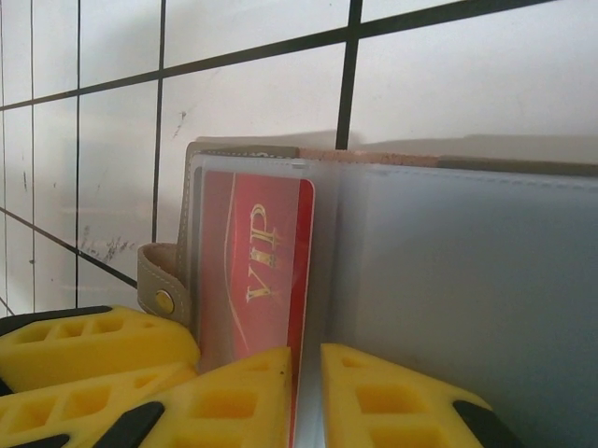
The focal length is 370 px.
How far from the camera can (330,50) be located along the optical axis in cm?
10.1

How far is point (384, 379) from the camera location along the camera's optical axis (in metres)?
0.071

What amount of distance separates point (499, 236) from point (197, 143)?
0.373ft

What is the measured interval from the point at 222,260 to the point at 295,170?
0.041 metres

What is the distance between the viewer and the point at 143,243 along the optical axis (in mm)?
177

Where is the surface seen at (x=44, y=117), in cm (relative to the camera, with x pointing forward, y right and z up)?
(27.0, -18.8, 8.2)

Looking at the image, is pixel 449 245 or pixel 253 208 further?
pixel 253 208

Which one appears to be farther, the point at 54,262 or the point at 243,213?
the point at 54,262

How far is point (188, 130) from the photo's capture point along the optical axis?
0.147m

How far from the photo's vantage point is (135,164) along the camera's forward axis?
178 millimetres

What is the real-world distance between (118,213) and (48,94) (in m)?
0.139

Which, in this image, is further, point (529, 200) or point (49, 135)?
point (49, 135)

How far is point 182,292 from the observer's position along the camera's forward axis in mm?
129

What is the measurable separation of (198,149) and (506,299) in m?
0.116

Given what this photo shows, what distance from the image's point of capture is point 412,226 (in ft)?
0.249

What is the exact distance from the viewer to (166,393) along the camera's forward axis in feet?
0.221

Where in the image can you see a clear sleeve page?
(467,280)

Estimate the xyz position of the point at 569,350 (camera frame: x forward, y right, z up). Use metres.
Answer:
(0.060, 0.045, -0.020)
